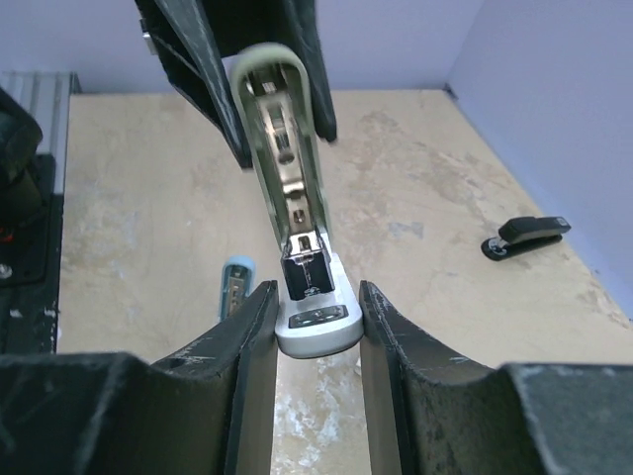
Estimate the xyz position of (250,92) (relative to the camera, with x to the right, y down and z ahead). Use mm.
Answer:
(-26, -54, 139)

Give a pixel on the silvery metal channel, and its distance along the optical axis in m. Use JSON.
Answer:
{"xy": [289, 159], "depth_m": 0.142}

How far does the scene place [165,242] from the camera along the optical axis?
472 mm

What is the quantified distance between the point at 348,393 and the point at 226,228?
1.567 ft

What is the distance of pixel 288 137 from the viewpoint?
5.64 inches

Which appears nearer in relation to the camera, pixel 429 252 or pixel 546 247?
pixel 429 252

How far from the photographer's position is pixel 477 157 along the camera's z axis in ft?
2.324

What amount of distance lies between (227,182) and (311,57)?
424 millimetres

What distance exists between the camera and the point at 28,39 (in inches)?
22.17

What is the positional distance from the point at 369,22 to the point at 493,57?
0.823ft

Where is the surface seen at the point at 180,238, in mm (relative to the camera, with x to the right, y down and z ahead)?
(-177, -6, 479)

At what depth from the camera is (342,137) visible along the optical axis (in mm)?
665

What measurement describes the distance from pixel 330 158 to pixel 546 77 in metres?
0.391

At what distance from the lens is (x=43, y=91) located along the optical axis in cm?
58.5

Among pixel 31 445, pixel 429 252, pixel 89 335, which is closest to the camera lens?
pixel 31 445

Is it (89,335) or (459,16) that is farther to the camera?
(459,16)

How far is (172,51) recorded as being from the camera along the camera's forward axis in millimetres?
174

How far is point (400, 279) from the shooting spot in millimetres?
507
